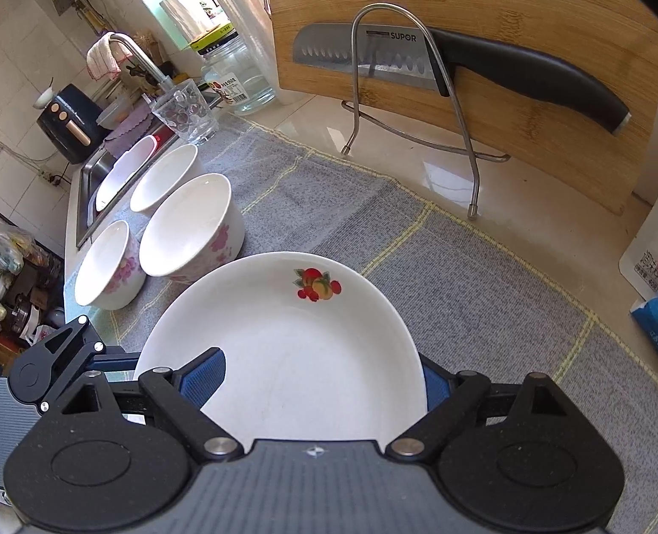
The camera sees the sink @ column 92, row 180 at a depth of 81.4 cm.
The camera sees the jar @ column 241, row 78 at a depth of 40.7 cm.
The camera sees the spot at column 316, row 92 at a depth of 29.4 cm.
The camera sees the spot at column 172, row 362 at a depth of 16.5 cm.
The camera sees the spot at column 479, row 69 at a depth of 14.6 cm.
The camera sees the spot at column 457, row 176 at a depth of 25.0 cm.
